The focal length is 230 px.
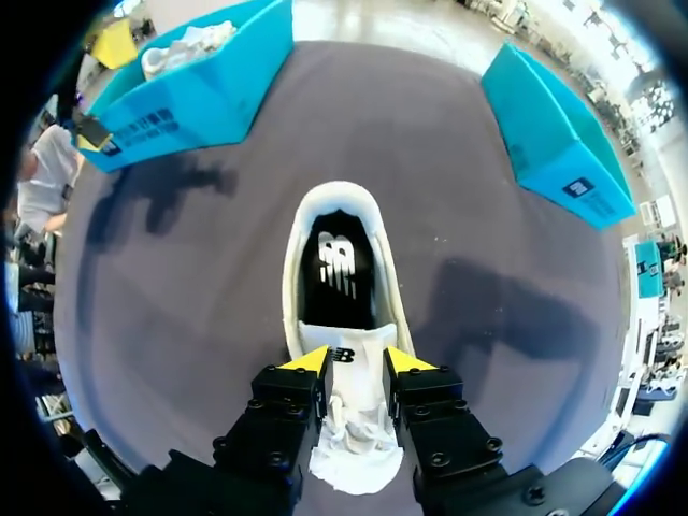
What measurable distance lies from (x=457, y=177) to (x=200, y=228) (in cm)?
32.4

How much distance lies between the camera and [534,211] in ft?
0.912

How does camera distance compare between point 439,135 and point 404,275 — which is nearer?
point 404,275

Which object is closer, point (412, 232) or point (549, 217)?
point (412, 232)

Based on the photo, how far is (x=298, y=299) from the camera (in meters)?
0.140

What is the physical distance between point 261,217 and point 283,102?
0.186 meters

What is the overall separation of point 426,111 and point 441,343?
326 mm

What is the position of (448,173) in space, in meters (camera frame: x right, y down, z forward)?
(0.117, -0.118, 0.262)

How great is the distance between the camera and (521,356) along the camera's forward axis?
0.775 ft

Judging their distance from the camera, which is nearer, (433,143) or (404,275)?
(404,275)

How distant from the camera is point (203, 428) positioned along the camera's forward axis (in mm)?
171

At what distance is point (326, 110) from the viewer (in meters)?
0.257

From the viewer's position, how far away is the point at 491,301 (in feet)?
0.794

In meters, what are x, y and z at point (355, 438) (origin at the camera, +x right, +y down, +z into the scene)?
(-0.003, 0.113, 0.116)

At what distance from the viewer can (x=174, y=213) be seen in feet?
0.688

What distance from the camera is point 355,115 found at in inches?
10.25

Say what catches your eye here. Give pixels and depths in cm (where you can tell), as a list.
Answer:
- dark insole [337,263]
- white tongue [350,376]: 11.9 cm
- shoe [294,270]: 14.1 cm

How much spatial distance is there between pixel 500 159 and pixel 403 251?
242 mm
